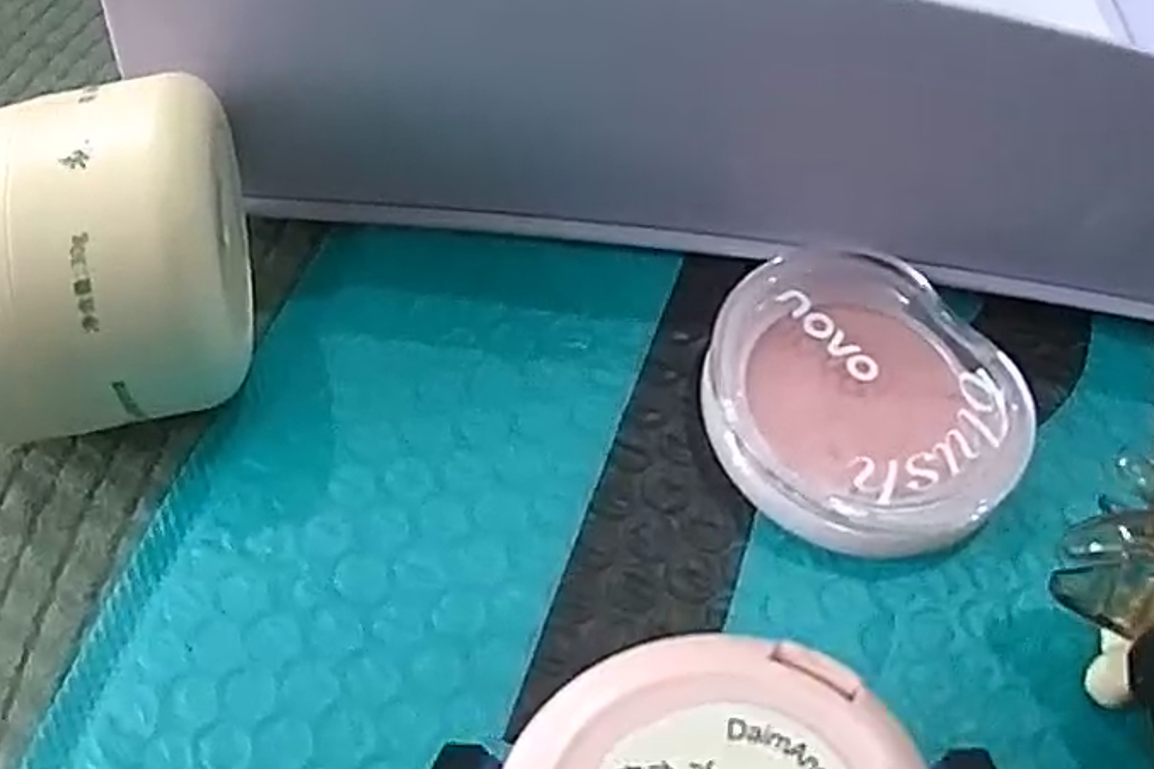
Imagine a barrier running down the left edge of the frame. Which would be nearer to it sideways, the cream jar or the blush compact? The cream jar
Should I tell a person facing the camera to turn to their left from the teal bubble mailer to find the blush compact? Yes
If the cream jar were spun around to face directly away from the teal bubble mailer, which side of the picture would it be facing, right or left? Left
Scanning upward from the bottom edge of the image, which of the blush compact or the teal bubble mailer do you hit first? The teal bubble mailer
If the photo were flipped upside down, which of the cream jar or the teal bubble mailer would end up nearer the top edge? The teal bubble mailer
